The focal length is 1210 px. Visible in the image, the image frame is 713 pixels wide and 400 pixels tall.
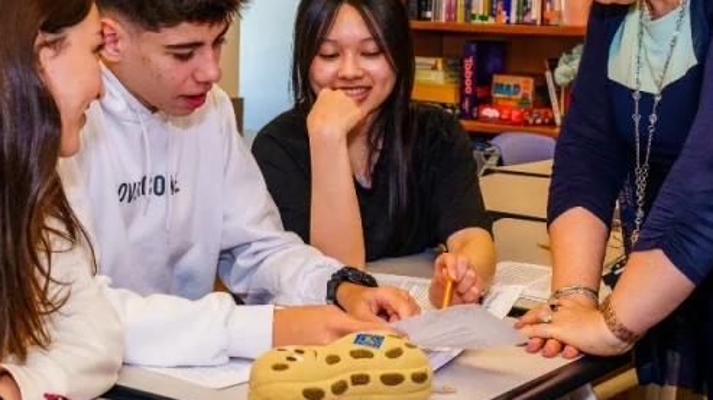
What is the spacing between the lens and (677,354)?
1.84 meters

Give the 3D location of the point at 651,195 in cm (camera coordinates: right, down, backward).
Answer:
(44, -1, -185)

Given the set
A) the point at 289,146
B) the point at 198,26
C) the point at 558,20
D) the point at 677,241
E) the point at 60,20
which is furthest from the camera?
the point at 558,20

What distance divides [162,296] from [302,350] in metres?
0.28

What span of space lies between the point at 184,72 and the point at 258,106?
3.18 m

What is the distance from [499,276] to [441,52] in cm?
277

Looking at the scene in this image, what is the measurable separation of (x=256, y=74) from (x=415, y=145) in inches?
105

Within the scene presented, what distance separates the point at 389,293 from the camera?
1.74m

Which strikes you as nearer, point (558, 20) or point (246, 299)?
point (246, 299)

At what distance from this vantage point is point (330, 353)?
1354mm

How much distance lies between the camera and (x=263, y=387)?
51.9 inches

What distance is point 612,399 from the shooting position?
3.78 m

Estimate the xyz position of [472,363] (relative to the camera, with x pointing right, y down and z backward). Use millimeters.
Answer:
(147, 208, -1586)

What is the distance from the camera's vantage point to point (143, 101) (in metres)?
1.91

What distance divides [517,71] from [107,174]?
302 cm

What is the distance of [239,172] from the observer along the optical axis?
208 cm

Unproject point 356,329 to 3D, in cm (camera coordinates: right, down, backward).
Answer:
(0, 16, -154)

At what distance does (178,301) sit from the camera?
157 centimetres

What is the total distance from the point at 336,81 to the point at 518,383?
96 centimetres

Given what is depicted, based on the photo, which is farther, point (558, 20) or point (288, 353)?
point (558, 20)

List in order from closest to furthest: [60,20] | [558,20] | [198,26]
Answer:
[60,20]
[198,26]
[558,20]

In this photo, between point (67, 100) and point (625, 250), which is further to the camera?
point (625, 250)

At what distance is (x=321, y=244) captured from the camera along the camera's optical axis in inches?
86.6
